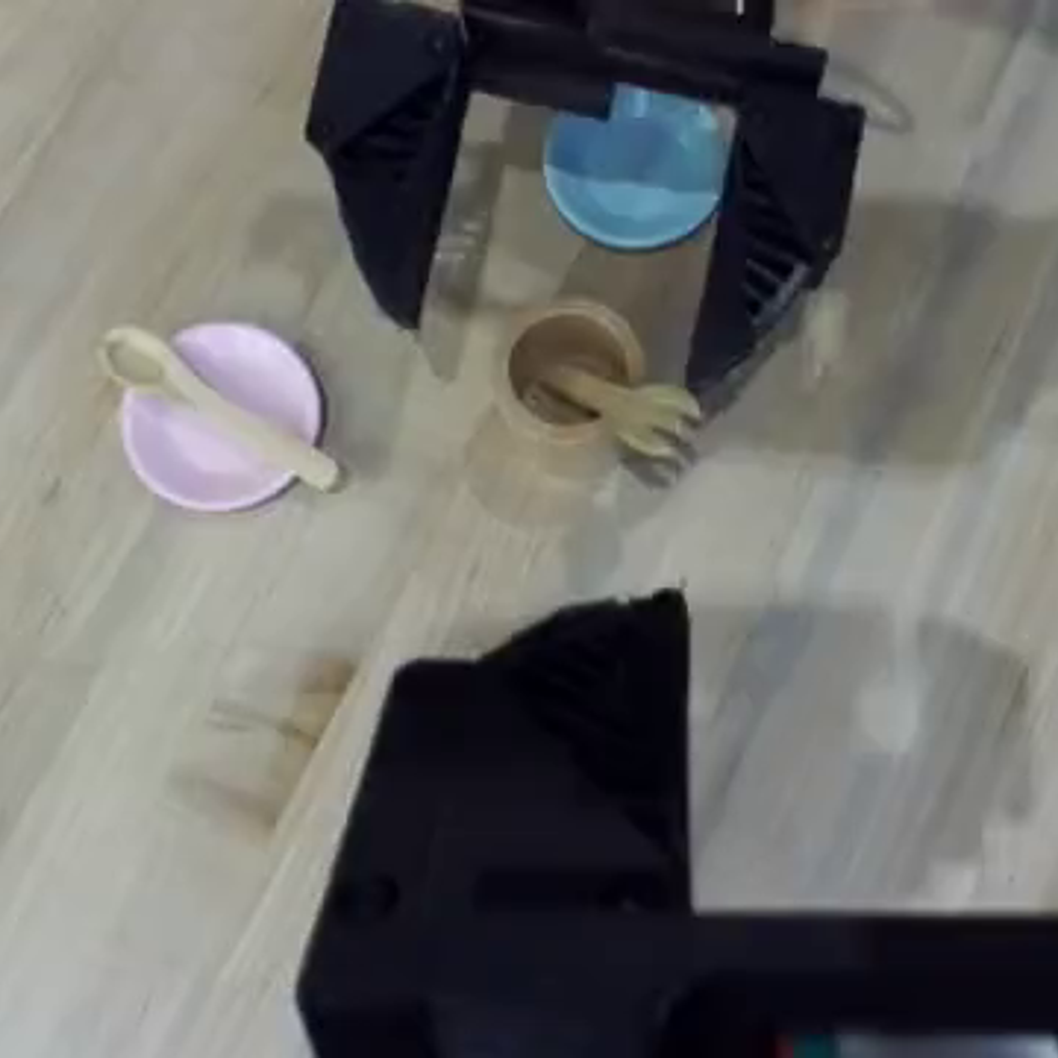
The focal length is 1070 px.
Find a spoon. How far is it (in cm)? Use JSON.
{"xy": [142, 362], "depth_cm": 43.6}
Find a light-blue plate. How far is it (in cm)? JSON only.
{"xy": [636, 163], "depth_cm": 46.7}
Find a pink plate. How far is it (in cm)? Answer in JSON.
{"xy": [192, 465], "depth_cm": 43.7}
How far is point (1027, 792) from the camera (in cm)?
43.7
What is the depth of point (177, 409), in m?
0.440
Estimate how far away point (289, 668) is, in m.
0.430
